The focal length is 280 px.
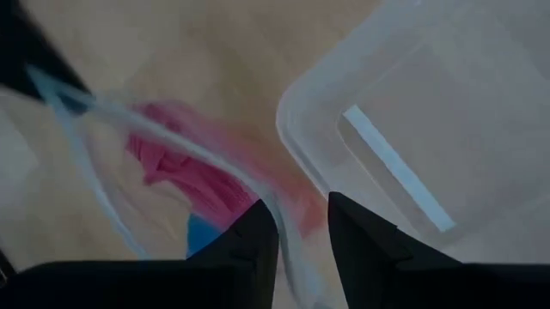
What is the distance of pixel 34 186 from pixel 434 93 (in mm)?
389

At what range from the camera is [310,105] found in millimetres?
223

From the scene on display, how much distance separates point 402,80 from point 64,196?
0.34m

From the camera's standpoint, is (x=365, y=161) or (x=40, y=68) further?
(x=365, y=161)

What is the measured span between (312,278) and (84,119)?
0.26 meters

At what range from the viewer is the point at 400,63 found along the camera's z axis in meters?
0.21

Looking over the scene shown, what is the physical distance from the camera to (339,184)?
0.22 meters

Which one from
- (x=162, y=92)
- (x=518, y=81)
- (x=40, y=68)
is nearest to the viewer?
(x=40, y=68)

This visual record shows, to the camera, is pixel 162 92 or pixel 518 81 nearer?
pixel 518 81

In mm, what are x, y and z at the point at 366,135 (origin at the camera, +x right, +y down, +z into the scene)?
(69, -16, 216)

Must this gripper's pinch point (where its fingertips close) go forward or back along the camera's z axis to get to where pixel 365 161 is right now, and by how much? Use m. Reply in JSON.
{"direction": "forward", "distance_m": 0.109}

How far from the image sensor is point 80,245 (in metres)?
0.29

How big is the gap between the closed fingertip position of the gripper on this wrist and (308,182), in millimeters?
121

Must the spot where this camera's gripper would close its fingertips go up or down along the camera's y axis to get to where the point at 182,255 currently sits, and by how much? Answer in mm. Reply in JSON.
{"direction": "down", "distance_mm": 75}

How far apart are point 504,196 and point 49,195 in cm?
41.2

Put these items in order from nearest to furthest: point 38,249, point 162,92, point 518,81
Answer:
point 518,81 → point 162,92 → point 38,249

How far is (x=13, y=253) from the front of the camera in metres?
0.31

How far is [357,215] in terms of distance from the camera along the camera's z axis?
82 millimetres

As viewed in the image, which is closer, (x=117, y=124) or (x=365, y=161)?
(x=365, y=161)

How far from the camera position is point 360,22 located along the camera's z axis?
209 mm

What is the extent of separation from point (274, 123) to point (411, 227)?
0.445 feet

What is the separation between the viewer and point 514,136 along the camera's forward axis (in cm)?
19.5

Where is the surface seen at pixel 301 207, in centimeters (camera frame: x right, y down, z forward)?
(2.0, 4.3, 23.2)

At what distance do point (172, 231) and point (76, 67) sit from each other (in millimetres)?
182

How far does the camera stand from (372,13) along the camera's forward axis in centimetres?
20.7

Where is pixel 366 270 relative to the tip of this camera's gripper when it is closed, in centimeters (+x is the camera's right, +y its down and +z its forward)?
(1.2, 1.1, -3.9)

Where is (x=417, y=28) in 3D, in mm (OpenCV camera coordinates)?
(102, -93, 201)
